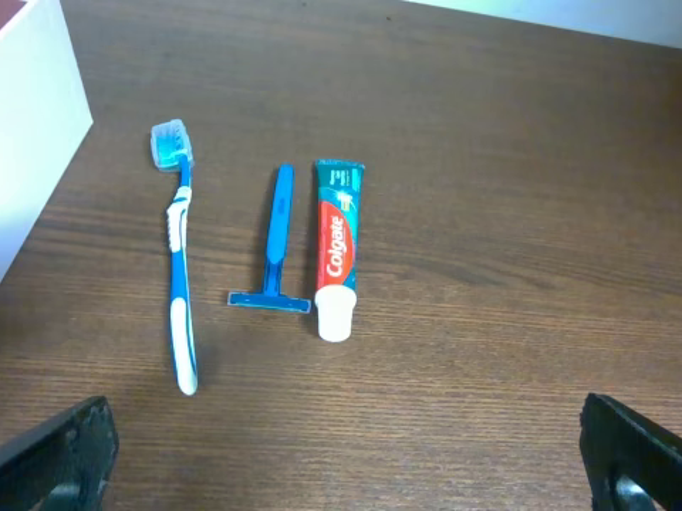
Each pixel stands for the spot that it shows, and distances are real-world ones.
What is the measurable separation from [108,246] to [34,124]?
0.075 meters

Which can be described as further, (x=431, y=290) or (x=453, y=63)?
(x=453, y=63)

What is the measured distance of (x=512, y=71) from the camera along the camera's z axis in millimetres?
490

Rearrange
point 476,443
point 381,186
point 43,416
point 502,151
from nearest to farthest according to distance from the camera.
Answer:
point 43,416 < point 476,443 < point 381,186 < point 502,151

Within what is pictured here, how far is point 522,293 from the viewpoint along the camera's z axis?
0.964 feet

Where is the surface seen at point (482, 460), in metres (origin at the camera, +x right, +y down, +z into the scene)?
(0.068, 0.099, 0.221)

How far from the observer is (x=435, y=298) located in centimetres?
27.8

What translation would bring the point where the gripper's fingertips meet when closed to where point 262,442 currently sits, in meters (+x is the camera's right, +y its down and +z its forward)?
(-0.035, 0.050, 0.114)

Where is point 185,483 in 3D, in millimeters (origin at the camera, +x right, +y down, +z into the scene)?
(-65, 96, 192)

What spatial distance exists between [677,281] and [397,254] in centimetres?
20.6

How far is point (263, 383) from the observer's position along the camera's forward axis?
0.740ft

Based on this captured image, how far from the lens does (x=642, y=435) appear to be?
7.6 centimetres

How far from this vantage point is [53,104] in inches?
10.29

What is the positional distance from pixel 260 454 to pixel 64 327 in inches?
4.57

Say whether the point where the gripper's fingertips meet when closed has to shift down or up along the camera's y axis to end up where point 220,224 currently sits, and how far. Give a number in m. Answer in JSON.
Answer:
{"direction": "up", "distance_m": 0.053}

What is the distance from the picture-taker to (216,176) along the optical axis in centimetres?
31.0

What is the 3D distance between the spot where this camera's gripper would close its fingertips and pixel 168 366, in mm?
153

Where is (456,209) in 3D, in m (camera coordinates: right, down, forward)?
(0.083, -0.033, 0.332)

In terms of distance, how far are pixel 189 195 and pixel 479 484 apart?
0.225m

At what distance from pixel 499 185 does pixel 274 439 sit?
10.05 inches

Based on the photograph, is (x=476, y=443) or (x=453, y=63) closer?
(x=476, y=443)

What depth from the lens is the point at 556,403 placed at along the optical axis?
248 millimetres

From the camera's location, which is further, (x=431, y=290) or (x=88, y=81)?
(x=88, y=81)

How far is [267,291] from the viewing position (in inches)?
9.96

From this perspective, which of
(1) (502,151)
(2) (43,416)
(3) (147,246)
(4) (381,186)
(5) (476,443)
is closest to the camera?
(2) (43,416)

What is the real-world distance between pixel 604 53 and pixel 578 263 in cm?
39.0

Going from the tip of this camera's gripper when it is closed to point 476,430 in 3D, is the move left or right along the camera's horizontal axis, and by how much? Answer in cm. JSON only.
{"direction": "right", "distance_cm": 6.9}
